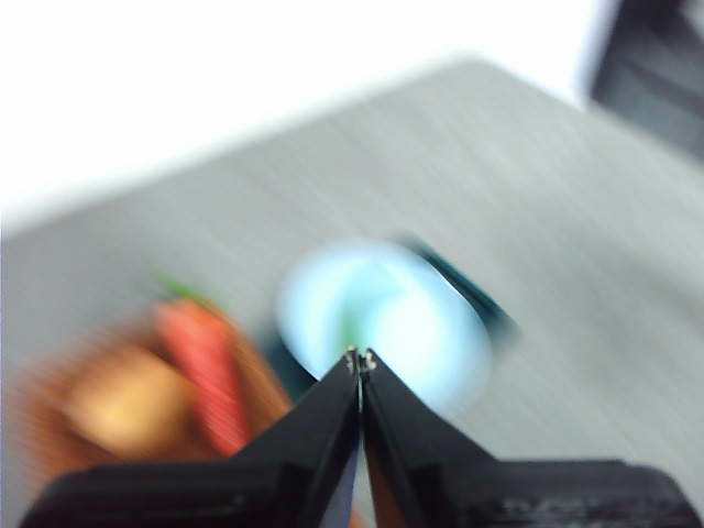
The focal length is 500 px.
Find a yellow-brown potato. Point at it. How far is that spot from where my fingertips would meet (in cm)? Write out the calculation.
Where the fingertips would meet: at (359, 365), depth ≈ 13.3 cm
Yellow-brown potato: at (130, 406), depth ≈ 43.0 cm
Forward = object depth − fingertip depth = 43.0 − 13.3 = 29.7 cm
Right of the fingertips ≈ -19.7 cm
Down from the fingertips ≈ 9.5 cm
Distance = √(forward² + right² + down²) = √(29.7² + (-19.7)² + 9.5²) = 36.9 cm
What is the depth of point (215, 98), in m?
0.709
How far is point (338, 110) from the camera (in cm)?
85.2
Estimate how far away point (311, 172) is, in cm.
74.5
